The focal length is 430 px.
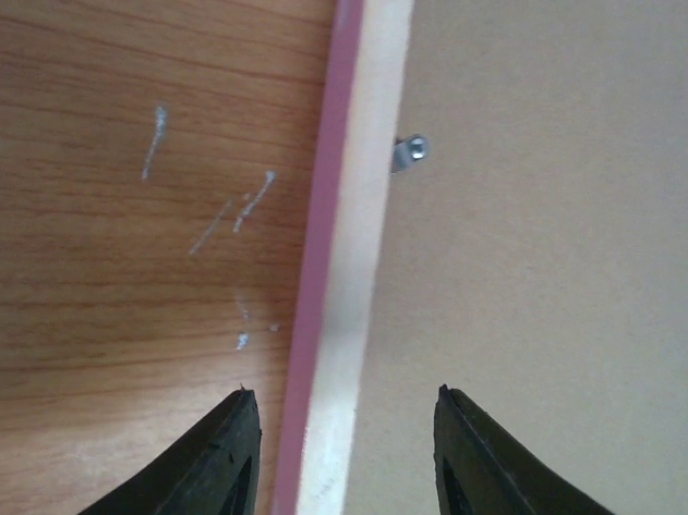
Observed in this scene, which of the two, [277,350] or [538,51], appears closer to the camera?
[277,350]

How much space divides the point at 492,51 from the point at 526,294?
9.3 centimetres

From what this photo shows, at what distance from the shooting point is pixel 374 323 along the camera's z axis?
0.461 ft

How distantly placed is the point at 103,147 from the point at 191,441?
0.08 meters

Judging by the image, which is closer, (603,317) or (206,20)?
(206,20)

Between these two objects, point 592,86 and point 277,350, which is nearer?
point 277,350

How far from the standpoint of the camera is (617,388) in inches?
8.22

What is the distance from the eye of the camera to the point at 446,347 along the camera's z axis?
15.5cm

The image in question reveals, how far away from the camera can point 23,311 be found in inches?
3.96

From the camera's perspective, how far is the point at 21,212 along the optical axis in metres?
0.10

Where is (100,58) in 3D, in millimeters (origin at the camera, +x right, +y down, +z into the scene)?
(-59, -48, 102)

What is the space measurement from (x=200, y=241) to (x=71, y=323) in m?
0.04

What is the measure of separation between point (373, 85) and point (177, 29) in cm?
5.3

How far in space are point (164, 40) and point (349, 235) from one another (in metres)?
0.07

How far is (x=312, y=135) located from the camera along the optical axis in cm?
12.8

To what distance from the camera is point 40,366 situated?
10.3 centimetres

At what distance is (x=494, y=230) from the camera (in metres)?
0.16

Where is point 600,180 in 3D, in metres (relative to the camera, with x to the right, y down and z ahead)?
(0.111, -0.034, 0.185)

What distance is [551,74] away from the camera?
0.541 feet

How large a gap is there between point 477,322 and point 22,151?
148mm

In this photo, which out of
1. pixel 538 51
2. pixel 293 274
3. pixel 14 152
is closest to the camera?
pixel 14 152

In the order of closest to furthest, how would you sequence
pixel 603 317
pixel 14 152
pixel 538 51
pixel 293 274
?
pixel 14 152
pixel 293 274
pixel 538 51
pixel 603 317

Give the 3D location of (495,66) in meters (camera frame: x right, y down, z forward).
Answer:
(0.055, -0.069, 0.154)
